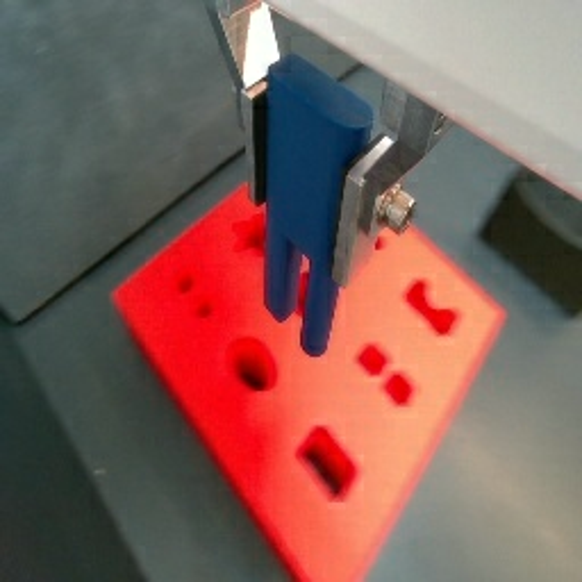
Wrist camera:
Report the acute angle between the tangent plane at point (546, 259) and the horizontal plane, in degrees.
90
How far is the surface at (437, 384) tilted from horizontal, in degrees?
1
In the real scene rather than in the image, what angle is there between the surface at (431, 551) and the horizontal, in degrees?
0
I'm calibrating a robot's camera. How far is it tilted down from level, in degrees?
55
